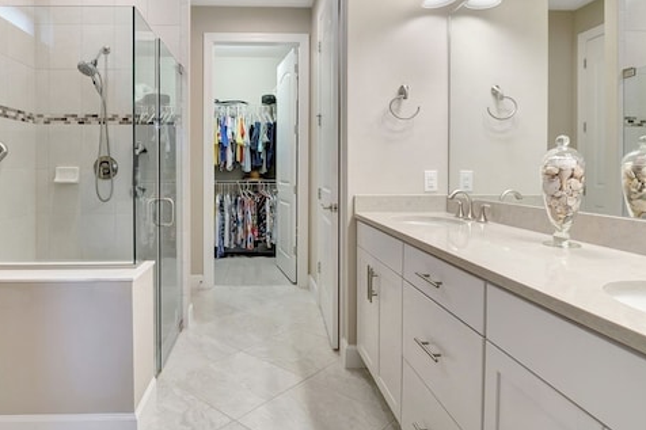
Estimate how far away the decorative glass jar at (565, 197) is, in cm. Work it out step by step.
Opposite edges: (562, 134), (562, 248)
Real size ≈ 37.9 cm
Size in the image = 248 - 134 = 114 px
Focal length ≈ 380 px
Depth = focal length · real size / size in the image = 380 · 37.9 / 114 = 126.3 cm
